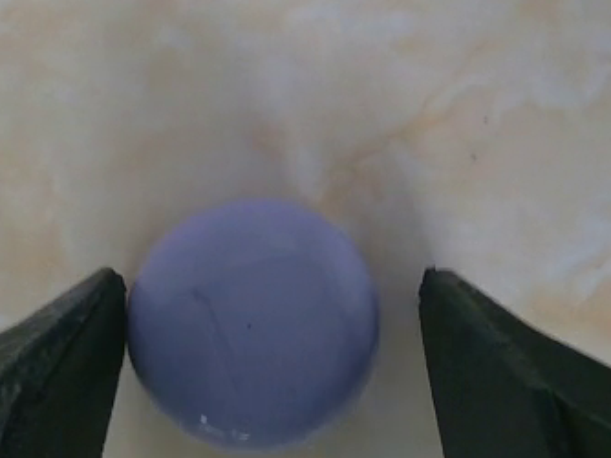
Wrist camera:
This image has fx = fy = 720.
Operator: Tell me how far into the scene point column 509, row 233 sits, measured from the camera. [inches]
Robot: 6.0 inches.
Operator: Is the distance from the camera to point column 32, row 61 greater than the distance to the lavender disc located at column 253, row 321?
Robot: Yes.
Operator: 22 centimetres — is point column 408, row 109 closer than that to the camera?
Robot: Yes.
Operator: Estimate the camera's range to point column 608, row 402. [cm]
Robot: 8.3 centimetres.
